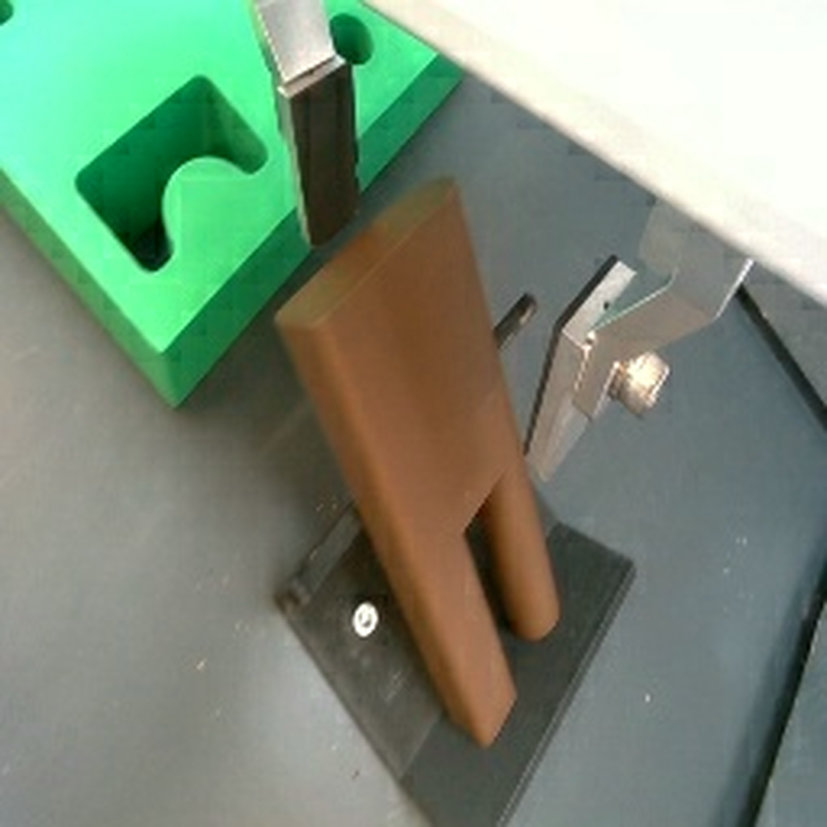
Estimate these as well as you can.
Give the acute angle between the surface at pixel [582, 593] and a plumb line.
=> about 39°
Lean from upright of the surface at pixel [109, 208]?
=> about 3°
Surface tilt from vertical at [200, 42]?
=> about 90°
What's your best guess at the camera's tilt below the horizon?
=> about 64°
